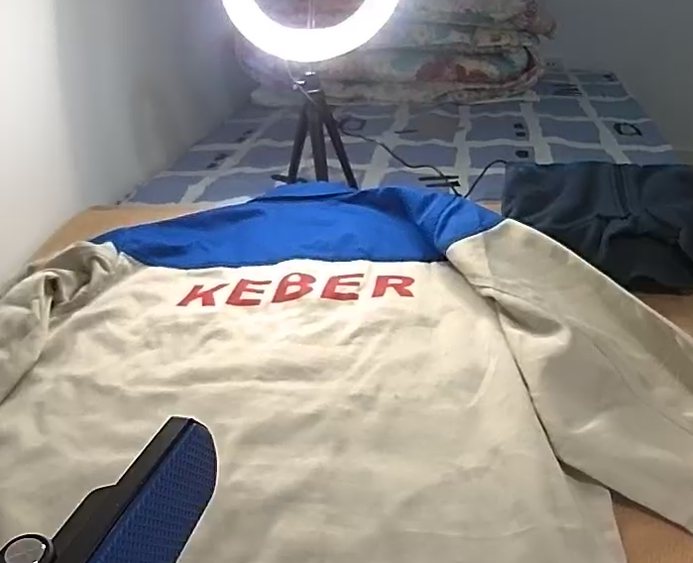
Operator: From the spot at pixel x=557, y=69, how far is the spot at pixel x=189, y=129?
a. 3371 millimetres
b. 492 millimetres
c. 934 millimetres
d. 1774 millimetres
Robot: c
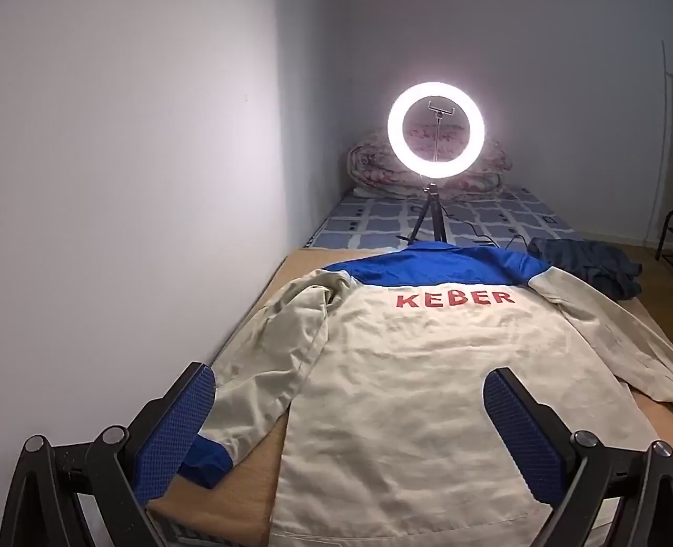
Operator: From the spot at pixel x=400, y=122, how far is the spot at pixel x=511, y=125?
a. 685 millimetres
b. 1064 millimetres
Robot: b
